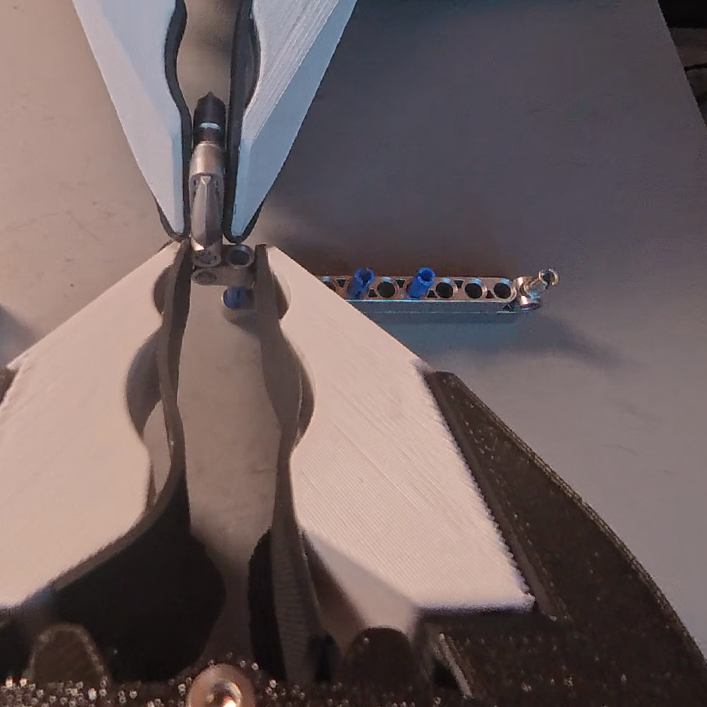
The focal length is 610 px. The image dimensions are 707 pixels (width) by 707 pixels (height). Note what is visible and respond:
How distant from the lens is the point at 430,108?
0.698ft

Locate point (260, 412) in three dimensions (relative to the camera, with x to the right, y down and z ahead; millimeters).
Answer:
(-26, 15, 162)

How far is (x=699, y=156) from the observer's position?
231mm

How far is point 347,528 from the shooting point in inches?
2.93

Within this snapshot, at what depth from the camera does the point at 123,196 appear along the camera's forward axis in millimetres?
173

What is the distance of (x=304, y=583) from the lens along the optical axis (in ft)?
0.247

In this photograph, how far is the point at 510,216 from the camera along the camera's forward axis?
0.204 metres

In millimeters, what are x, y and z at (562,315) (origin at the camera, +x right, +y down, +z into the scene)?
(59, -13, 196)

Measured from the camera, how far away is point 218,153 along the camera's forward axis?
0.132m

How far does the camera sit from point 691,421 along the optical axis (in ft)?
0.635

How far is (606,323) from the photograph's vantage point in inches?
7.81

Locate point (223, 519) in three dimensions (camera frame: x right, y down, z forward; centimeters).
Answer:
(-3.4, 4.1, 15.1)
